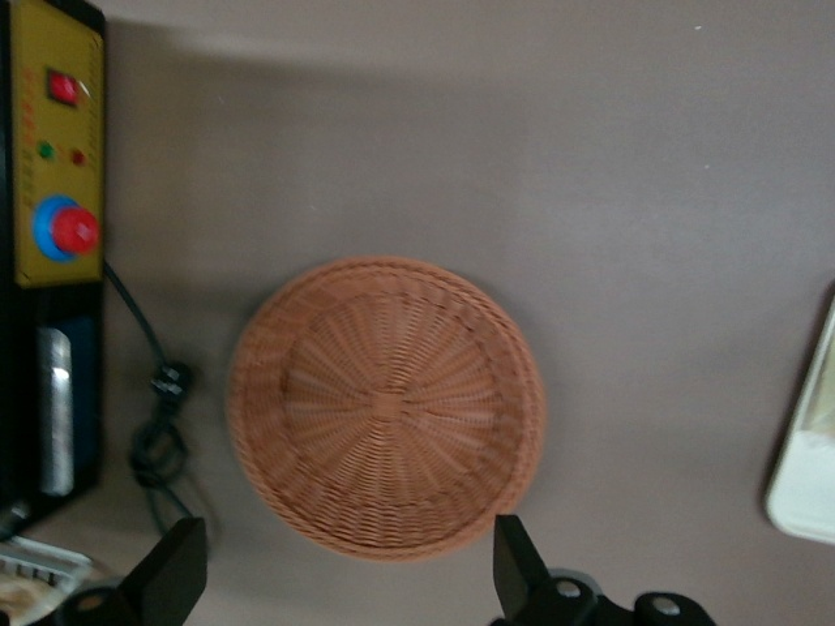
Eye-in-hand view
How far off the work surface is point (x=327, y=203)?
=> 0 mm
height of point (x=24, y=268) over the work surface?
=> 107 mm
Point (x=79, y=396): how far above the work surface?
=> 45 mm
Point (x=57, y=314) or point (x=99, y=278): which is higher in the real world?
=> Point (x=57, y=314)
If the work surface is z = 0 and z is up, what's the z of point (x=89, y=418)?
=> 28 mm
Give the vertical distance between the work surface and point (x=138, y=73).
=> 0 mm
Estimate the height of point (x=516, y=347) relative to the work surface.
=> 47 mm
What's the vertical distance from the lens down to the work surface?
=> 499 mm
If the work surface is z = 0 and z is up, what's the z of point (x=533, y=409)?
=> 47 mm
